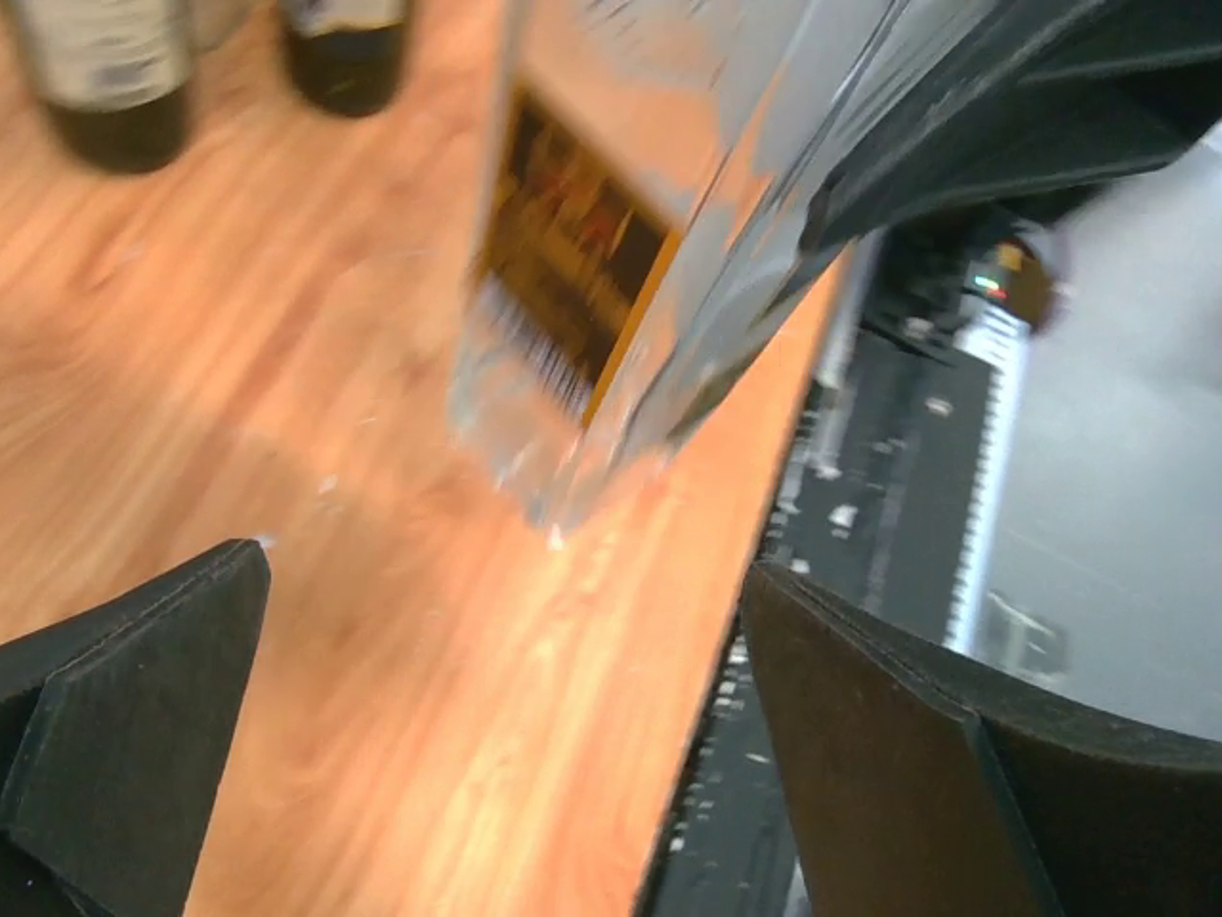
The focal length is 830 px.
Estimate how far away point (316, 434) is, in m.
0.40
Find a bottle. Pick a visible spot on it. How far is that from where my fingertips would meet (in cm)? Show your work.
Where the fingertips would meet: pixel (501, 570), depth ≈ 14.9 cm
Bottle: pixel (325, 48), depth ≈ 41.5 cm
Ahead = object depth − fingertip depth = 41.5 − 14.9 = 26.6 cm
Right of the fingertips ≈ -9.0 cm
Down from the fingertips ≈ -23.0 cm
Total distance = √(ahead² + right² + down²) = √(26.6² + (-9.0)² + (-23.0)²) = 36.3 cm
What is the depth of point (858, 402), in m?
0.49
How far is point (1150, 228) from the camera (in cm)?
62.2
